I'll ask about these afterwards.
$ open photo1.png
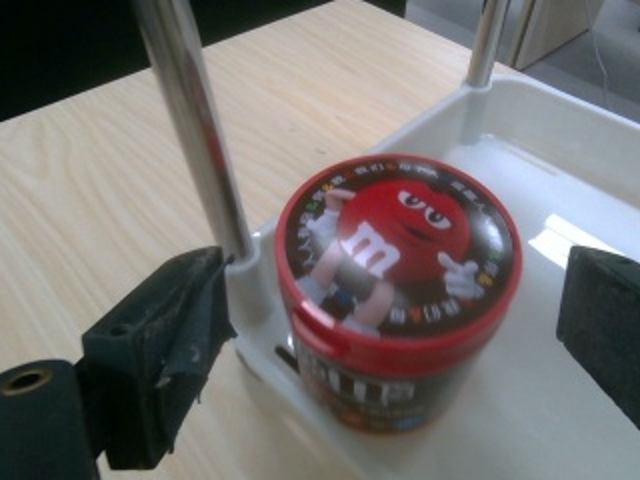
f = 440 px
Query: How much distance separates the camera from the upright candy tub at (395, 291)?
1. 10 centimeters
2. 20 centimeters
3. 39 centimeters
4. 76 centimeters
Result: 1
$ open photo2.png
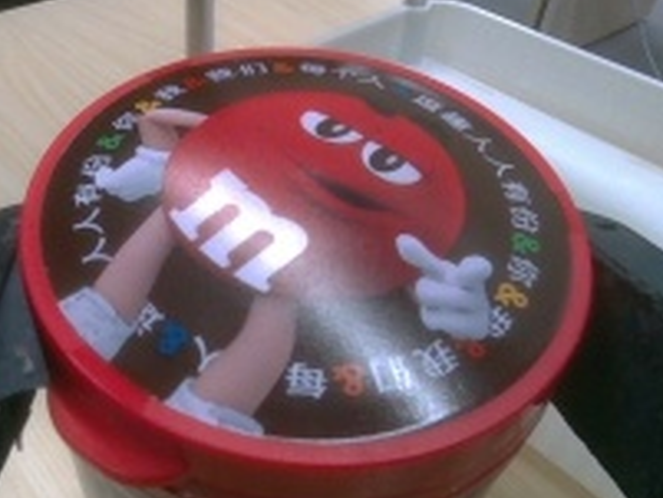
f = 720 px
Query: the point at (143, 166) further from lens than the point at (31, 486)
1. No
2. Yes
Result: 1
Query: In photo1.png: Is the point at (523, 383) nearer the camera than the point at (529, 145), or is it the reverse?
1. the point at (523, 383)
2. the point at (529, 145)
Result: 1
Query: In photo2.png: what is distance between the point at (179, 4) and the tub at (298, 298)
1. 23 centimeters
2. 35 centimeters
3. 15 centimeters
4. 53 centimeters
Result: 4
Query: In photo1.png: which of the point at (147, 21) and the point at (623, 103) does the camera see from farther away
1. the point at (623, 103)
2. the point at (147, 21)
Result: 1
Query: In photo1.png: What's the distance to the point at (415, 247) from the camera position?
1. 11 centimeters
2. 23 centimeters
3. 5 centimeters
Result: 1
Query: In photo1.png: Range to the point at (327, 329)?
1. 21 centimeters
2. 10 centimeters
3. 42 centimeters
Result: 2
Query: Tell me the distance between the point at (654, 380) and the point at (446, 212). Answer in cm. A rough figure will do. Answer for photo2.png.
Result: 3 centimeters
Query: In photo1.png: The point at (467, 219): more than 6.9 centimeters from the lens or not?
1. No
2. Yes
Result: 2
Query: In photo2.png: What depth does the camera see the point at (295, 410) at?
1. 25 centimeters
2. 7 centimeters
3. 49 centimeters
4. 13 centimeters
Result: 2
